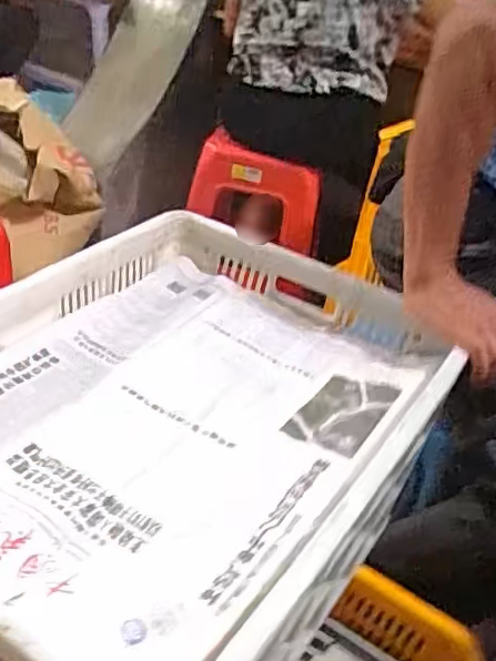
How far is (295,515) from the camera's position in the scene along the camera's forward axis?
587mm

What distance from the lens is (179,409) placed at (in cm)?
68.6

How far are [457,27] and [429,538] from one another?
1.922ft

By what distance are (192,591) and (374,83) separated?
1.237 m

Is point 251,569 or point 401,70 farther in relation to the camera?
point 401,70

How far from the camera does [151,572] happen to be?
516 millimetres

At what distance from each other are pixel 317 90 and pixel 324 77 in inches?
1.33

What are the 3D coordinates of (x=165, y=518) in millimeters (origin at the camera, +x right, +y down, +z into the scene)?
(-70, 161, 564)

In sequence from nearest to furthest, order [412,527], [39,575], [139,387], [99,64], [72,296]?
1. [39,575]
2. [139,387]
3. [72,296]
4. [412,527]
5. [99,64]

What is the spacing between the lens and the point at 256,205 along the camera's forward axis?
5.627ft

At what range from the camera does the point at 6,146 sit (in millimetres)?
1723

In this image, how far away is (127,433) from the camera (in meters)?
0.652

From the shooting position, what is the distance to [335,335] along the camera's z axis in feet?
2.785

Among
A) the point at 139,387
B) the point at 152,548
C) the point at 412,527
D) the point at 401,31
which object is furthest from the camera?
the point at 401,31

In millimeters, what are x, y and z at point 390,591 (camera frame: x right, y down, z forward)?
(174, 325, 840)

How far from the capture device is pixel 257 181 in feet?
5.360

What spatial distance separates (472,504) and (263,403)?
1.129 feet

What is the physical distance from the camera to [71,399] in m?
0.679

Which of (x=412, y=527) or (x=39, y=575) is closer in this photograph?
(x=39, y=575)

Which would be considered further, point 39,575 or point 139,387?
point 139,387

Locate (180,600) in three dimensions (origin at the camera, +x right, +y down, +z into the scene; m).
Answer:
(-0.051, 0.206, 0.496)

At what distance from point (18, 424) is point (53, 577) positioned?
0.592 ft

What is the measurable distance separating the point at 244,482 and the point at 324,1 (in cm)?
108.2
